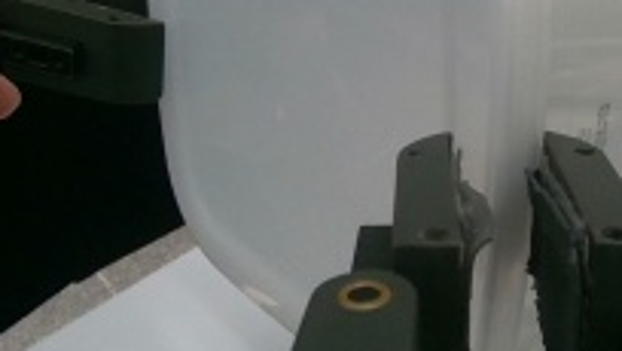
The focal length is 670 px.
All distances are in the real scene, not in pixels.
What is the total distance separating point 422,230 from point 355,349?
0.020m

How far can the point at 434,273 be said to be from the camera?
0.073m

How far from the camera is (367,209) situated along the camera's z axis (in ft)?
0.530

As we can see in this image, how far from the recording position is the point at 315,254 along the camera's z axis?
18.2 centimetres

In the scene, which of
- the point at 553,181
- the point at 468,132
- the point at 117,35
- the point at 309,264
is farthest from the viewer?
the point at 117,35

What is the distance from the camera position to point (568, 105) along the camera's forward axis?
125 millimetres

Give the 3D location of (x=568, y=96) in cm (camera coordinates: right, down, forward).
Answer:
(5.1, -1.6, 12.4)

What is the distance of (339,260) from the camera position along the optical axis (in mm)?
176

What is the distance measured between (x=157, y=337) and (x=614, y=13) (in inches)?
19.59

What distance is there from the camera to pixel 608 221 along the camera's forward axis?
73 millimetres

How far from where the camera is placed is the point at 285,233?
0.619 feet

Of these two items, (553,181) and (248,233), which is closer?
(553,181)

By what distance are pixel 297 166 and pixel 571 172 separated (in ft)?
0.322

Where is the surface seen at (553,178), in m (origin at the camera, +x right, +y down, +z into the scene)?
(0.035, 0.001, 0.091)

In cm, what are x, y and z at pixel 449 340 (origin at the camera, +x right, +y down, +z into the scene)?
(1.6, 1.9, 7.4)

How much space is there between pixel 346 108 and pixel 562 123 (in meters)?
0.052

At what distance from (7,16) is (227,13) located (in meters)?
0.072

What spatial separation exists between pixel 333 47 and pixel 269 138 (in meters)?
0.040

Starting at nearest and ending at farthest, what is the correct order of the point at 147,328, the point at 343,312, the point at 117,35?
1. the point at 343,312
2. the point at 117,35
3. the point at 147,328

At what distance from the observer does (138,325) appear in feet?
1.894

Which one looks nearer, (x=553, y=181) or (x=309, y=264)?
(x=553, y=181)

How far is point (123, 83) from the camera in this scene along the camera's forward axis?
0.220 m
